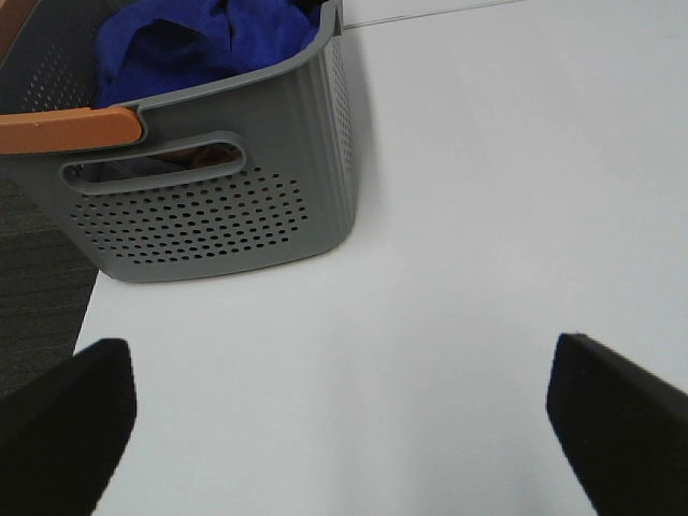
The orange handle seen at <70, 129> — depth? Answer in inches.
12.2
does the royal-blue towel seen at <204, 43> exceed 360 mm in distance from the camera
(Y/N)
Y.
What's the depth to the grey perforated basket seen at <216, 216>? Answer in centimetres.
39.4
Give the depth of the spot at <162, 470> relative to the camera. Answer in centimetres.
36.4
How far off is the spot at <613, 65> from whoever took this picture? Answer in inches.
22.5
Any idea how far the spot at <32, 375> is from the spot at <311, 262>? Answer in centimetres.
99.4
